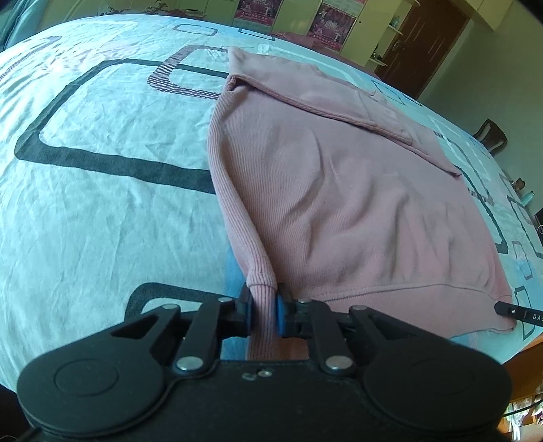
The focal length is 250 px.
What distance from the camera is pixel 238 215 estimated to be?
154 mm

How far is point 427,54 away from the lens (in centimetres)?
223.1

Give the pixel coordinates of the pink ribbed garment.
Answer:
[339,203]

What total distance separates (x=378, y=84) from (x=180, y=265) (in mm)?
774

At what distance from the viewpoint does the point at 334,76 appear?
1.618 feet

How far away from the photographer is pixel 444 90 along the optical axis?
7.873ft

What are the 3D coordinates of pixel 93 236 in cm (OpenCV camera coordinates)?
(-10.8, 0.3, 13.3)

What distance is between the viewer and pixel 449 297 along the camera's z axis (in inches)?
7.87

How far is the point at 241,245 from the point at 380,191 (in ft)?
0.620

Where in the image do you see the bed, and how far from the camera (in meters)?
(101, 203), 0.146 meters

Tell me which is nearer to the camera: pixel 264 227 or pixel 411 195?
pixel 264 227

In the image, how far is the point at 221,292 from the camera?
14.5cm

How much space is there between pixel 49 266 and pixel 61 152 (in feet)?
0.346

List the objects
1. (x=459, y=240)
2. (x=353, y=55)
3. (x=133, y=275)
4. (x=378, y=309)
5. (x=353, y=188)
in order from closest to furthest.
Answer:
(x=133, y=275) < (x=378, y=309) < (x=353, y=188) < (x=459, y=240) < (x=353, y=55)

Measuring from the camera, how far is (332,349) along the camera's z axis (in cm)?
6.6

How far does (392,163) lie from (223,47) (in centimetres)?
39.1

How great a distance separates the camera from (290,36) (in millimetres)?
1464

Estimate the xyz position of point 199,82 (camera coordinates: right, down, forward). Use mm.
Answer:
(-87, -194, 283)

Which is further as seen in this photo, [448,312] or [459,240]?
[459,240]
